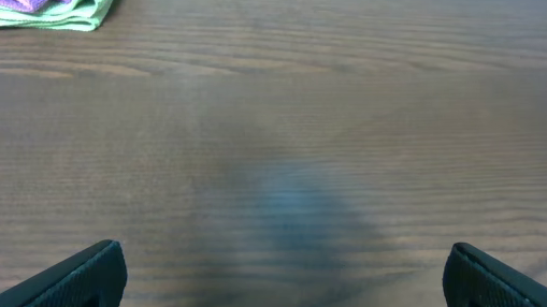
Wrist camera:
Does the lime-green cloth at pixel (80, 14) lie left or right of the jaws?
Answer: left
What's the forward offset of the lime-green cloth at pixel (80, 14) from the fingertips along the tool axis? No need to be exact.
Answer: 26 cm
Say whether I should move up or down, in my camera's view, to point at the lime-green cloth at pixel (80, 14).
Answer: up
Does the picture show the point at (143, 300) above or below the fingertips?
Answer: below
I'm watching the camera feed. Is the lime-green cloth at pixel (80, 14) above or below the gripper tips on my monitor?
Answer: above
